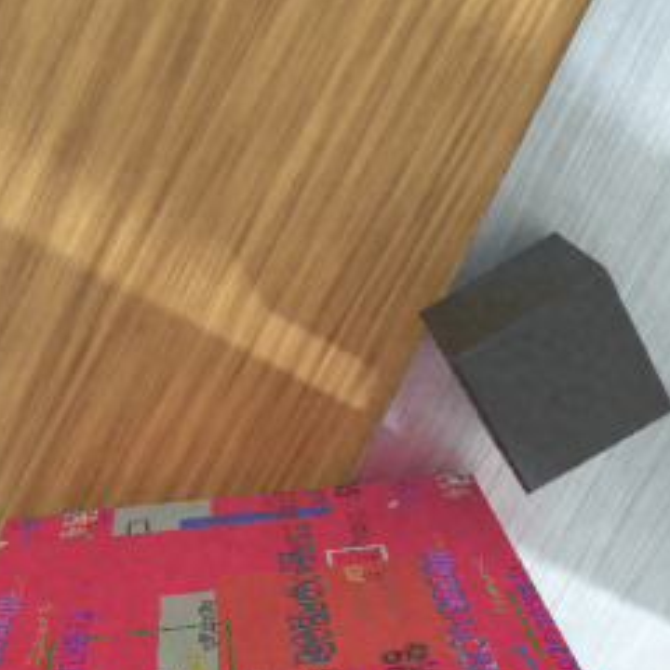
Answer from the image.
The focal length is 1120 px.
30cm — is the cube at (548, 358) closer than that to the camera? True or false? true
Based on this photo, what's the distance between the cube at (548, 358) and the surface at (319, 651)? 6.7cm
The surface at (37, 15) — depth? 20.8cm
